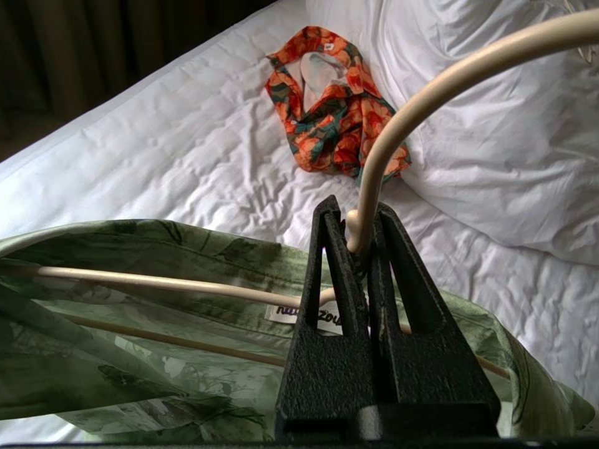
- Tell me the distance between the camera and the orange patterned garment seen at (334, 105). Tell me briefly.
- 82 centimeters or so.
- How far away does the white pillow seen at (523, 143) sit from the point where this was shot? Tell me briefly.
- Close to 74 centimeters.
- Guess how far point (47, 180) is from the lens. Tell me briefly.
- It's 72 centimeters away.
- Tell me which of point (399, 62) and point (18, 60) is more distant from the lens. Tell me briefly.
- Farther: point (18, 60)
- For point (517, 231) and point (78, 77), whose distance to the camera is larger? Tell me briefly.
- Point (78, 77) lies farther out.
